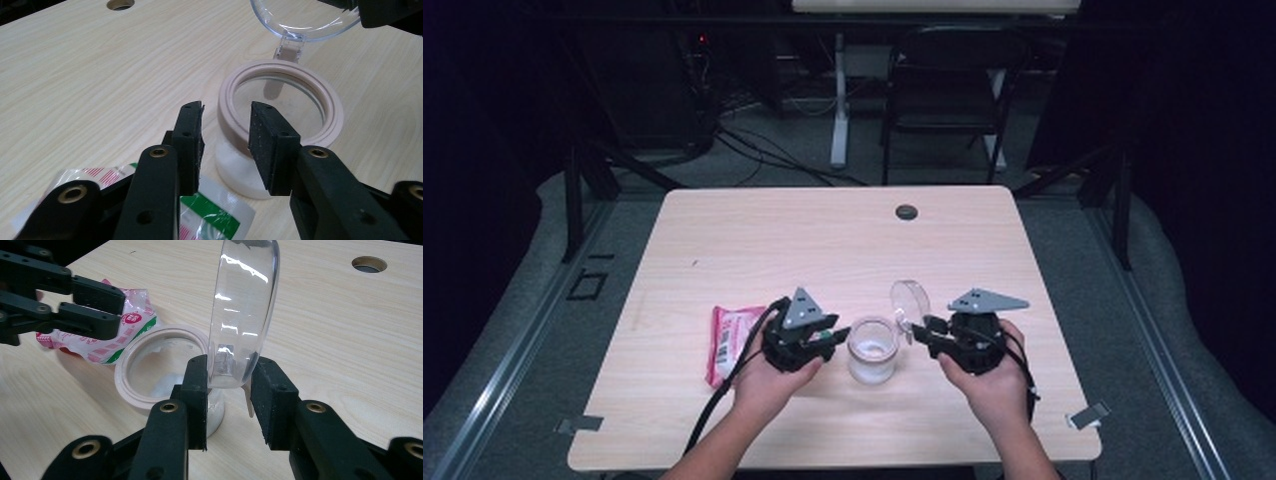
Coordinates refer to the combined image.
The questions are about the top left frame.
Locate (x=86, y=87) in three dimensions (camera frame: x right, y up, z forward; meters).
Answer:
(-0.158, 0.041, 0.271)

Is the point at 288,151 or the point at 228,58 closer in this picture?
the point at 288,151

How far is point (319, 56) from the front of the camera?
310 mm

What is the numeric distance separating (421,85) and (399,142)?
11.1 centimetres

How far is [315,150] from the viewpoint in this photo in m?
0.074

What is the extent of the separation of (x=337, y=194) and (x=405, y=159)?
234 millimetres

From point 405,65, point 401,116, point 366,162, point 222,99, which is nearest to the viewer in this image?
point 222,99

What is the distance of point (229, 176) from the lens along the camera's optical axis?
20.6 cm

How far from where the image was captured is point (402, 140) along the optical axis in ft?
0.760

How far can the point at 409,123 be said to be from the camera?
24.4cm

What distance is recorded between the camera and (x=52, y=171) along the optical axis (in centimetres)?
20.8

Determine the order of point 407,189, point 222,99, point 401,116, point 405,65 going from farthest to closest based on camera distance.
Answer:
point 405,65
point 401,116
point 222,99
point 407,189

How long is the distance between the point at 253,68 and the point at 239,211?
10.1cm

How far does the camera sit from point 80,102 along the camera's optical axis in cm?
25.7

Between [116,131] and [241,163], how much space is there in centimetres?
13.8

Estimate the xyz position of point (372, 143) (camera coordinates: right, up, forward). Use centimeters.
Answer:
(17.2, -2.5, 22.9)

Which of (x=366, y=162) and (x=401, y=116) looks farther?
(x=401, y=116)

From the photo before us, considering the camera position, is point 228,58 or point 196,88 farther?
point 228,58

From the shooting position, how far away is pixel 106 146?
0.224 meters

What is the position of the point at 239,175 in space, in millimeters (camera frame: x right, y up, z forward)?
(26, -52, 206)

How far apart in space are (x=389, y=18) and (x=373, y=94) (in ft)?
0.618

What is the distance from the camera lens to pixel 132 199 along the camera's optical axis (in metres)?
0.055

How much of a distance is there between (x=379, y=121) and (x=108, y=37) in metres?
0.383
